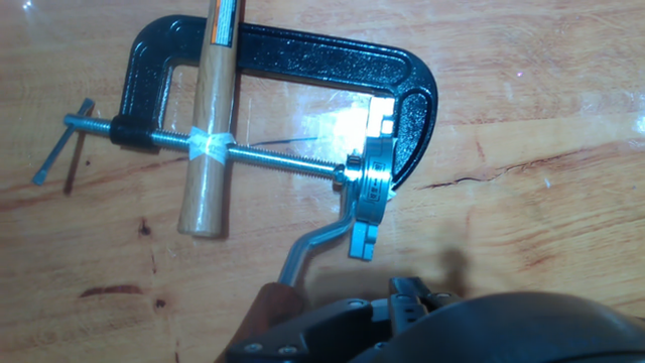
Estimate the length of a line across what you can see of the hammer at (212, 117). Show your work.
Actual size: about 3.2 cm
Edge pixels: (193, 115), (230, 119)
Size in pixels = sqrt((230 - 193)^2 + (119 - 115)^2) = 37 px
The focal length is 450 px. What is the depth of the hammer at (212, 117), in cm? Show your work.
Distance = focal length * actual size / size in pixels = 450 * 3.2 / 37 = 38.9 cm
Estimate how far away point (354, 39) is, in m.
0.446
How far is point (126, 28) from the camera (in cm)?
45.3
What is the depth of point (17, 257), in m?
0.449
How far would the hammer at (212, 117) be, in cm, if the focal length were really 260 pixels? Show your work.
Distance = focal length * actual size / size in pixels = 260 * 3.2 / 37 = 22.5 cm
